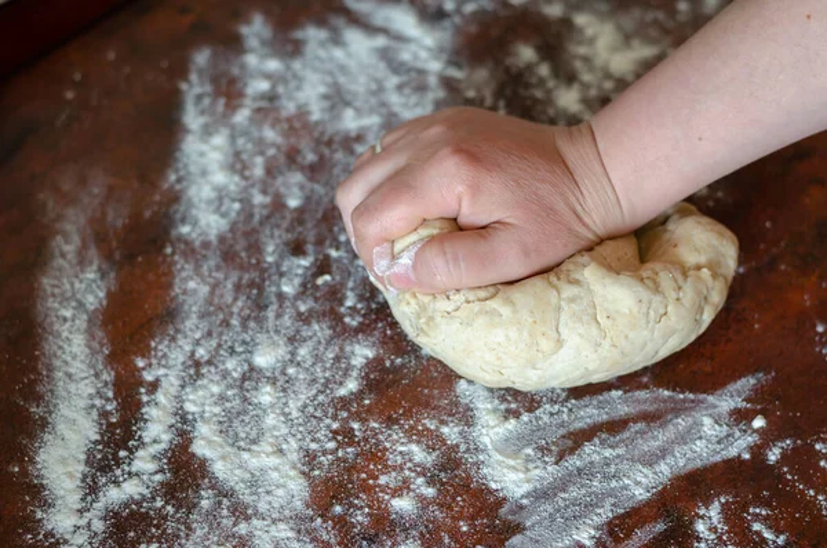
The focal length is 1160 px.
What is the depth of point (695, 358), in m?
0.649
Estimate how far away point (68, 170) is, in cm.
73.3
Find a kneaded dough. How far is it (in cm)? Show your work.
Location: (578, 308)
Edge pixels: (415, 341), (732, 272)
Apparent size = √((732 − 415)² + (341 − 272)²) = 324 px
Actual size ≈ 17.0 cm
Depth = focal length × actual size / apparent size = 1160 × 17.0 / 324 = 60.9 cm
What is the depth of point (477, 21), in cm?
82.0
